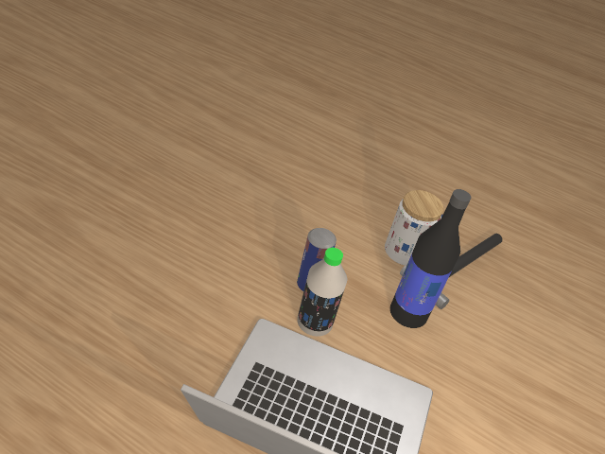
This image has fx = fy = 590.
Let me know the depth of the bottle near (x=322, y=294). Use cm. Round it.
Answer:
I'd estimate 99 cm.
need distance the jar near (x=411, y=223) to the point at (x=371, y=427)
Use cm. Round it.
Answer:
approx 41 cm
Compute the depth of the laptop near (x=312, y=399) in camera coordinates. Use cm. Round it.
Answer:
It's roughly 96 cm from the lens.
Say the depth of the point at (x=333, y=270). Use cm. Round it.
Answer:
It's roughly 97 cm from the lens.
In this picture, how far from the camera is the point at (x=371, y=427) (cm)? Round it.
Answer:
I'd estimate 94 cm.
